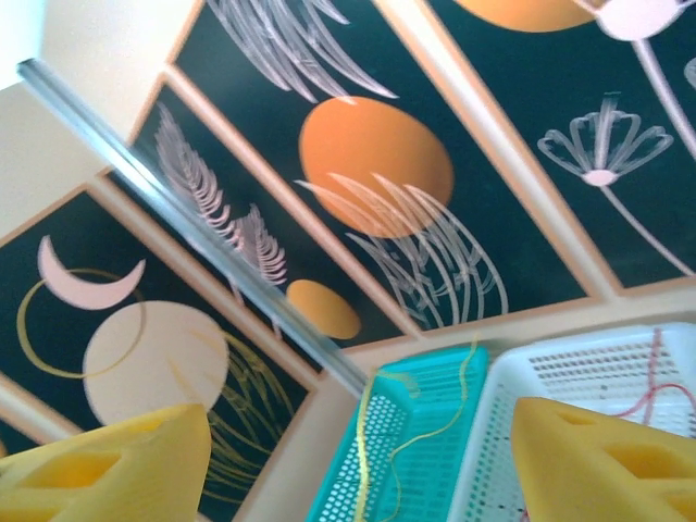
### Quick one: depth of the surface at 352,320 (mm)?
889

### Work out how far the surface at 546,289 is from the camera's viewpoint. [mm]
605

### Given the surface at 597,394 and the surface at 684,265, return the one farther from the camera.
surface at 597,394

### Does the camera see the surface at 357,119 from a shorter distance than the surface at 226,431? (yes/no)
Yes

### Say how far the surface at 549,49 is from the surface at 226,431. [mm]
801

